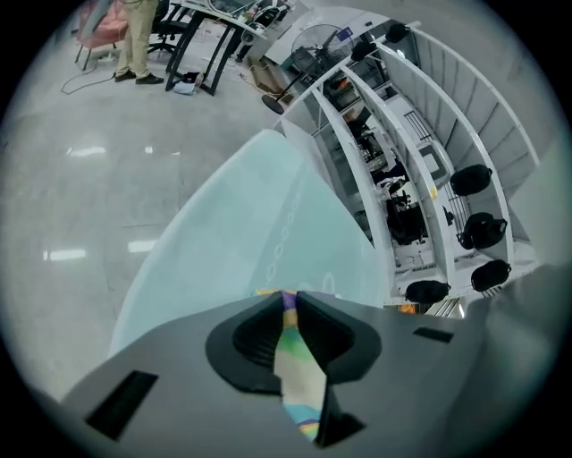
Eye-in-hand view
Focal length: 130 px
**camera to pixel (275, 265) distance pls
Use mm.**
151 millimeters

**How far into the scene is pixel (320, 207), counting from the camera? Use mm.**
255 millimeters

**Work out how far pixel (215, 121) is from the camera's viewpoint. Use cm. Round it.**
90 centimeters

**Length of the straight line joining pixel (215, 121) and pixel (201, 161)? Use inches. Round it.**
20 inches

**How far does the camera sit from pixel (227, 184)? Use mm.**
136 millimeters

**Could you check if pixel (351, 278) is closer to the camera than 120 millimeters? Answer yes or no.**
no

